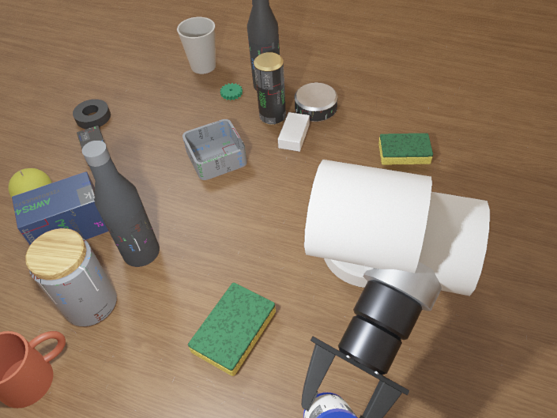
The straight-line distance between the can at (270, 88) and the mug at (7, 359) is 601 mm.
In this photo, of the spot at pixel (208, 56) and the spot at pixel (357, 285), the one closer to the camera is the spot at pixel (357, 285).
Looking at the spot at pixel (112, 214) and the can at (270, 88), the camera sits closer to the spot at pixel (112, 214).
The mug at (7, 359) is at a depth of 709 mm.
